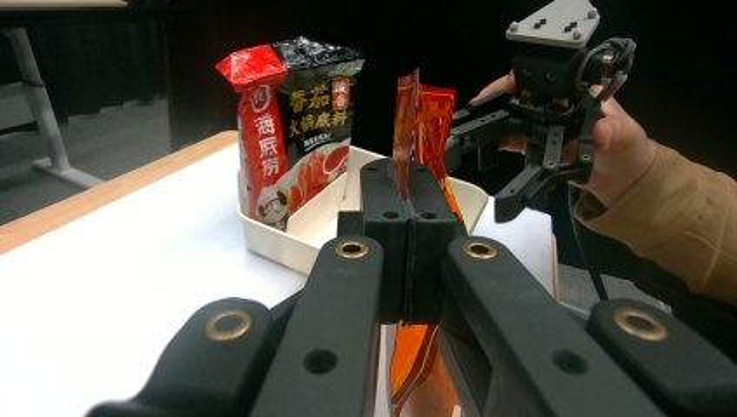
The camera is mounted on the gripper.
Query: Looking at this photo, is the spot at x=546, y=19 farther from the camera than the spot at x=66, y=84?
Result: nope
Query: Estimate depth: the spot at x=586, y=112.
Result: Close to 26.9 centimeters.
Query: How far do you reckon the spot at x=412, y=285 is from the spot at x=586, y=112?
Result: approx 24.6 centimeters
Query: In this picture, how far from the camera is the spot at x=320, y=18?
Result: It's roughly 113.5 centimeters from the lens.
